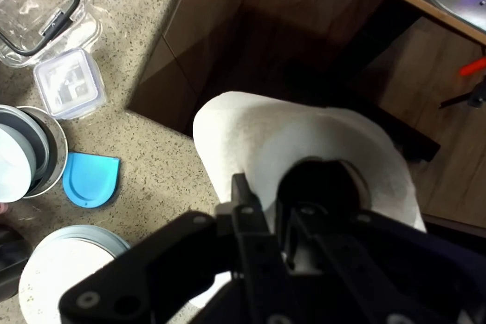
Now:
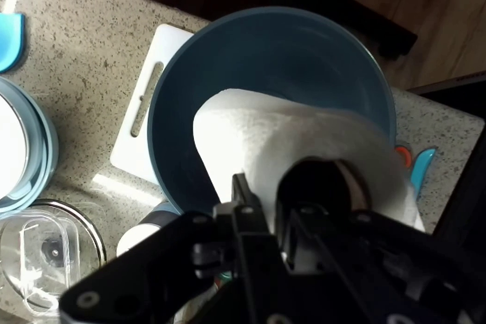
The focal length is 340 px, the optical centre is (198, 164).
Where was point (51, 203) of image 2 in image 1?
out of view
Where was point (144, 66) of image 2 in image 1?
hidden
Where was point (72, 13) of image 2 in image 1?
[162, 162]
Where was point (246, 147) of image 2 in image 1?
moved
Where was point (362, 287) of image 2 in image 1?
on the gripper
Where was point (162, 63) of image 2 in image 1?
hidden
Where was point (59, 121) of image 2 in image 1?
hidden
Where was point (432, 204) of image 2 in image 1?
out of view
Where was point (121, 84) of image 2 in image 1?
hidden
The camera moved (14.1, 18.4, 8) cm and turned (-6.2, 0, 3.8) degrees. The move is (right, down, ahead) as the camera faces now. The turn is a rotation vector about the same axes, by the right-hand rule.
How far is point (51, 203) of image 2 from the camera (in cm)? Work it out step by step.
In image 1: out of view, so can't triangulate
Depth ≈ 53.9 cm
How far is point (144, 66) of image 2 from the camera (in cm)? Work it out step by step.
In image 1: hidden, so can't triangulate
Depth ≈ 55.7 cm
